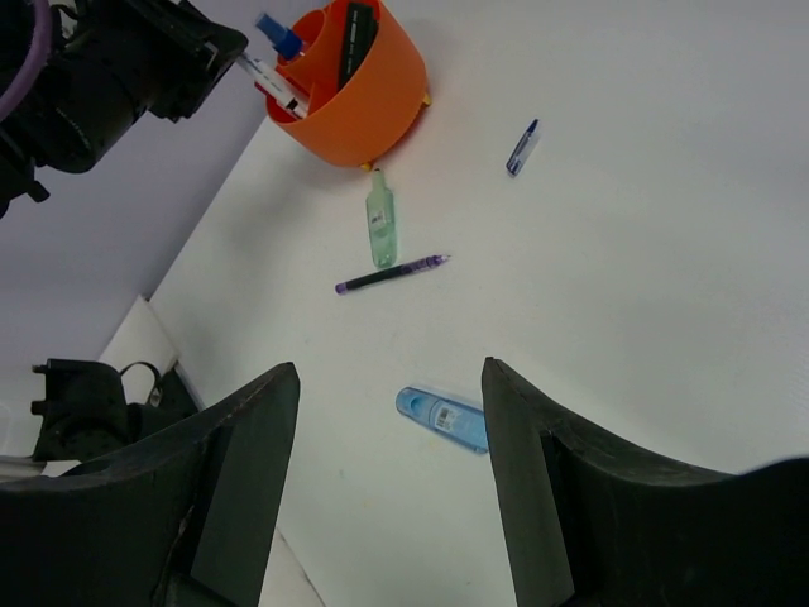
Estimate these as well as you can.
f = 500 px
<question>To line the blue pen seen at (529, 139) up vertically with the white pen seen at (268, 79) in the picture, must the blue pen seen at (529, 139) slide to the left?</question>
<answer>yes</answer>
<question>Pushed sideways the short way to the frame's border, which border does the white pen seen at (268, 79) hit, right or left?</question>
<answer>left</answer>
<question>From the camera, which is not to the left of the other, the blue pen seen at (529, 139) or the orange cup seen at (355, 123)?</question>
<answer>the blue pen</answer>
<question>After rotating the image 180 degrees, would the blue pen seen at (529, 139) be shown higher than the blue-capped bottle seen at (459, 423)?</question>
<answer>no</answer>
